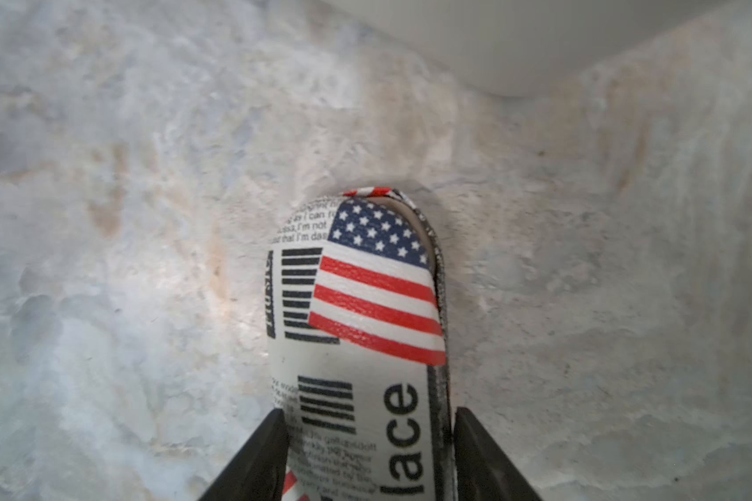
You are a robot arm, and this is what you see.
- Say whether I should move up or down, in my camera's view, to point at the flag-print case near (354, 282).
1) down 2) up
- 2)
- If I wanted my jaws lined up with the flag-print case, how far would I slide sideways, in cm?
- Left 0.4 cm.
